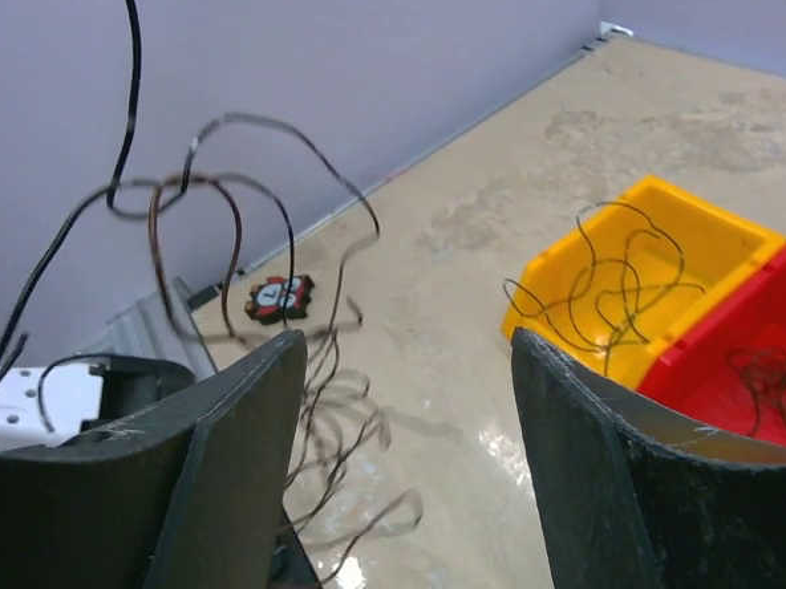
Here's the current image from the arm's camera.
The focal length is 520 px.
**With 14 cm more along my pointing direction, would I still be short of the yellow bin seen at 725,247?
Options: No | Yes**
Yes

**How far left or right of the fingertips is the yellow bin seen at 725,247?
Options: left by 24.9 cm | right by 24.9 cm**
right by 24.9 cm

